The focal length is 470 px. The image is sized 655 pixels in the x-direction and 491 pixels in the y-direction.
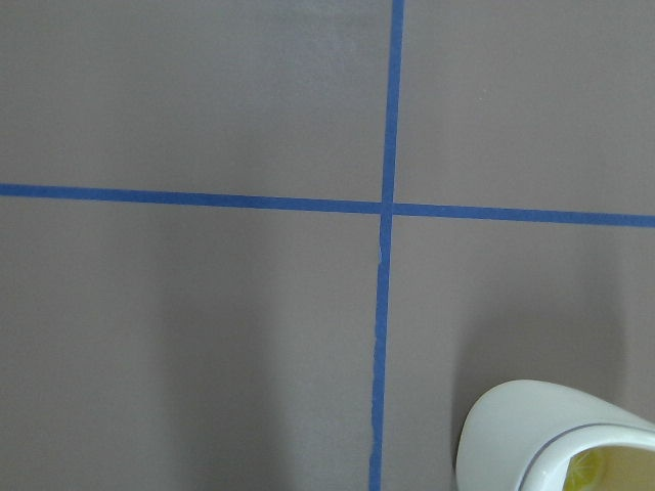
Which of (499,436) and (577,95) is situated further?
(577,95)

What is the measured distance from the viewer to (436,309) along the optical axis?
39.9cm

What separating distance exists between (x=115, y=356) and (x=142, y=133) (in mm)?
187

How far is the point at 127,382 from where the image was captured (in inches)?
15.45

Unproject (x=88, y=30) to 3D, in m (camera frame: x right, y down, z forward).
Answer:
(-0.201, -0.179, 0.395)

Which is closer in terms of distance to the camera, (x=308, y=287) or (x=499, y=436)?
(x=499, y=436)

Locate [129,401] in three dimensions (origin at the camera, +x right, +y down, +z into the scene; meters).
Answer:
(-0.165, 0.131, 0.392)

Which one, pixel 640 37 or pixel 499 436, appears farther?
pixel 640 37

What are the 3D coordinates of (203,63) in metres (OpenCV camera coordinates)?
(-0.105, -0.151, 0.397)

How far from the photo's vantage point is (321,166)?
1.306 ft

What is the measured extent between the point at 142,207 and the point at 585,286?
380mm

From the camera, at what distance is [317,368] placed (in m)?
0.396

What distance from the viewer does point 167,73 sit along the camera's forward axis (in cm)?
39.6

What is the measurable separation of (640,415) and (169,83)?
1.603ft

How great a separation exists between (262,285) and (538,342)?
0.238 m

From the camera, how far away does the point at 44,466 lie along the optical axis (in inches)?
15.35

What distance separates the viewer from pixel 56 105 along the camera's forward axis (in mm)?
394

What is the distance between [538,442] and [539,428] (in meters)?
0.014

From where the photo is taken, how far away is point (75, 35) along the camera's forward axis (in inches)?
15.55

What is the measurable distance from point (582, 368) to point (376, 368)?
176mm

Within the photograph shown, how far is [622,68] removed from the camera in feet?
1.329
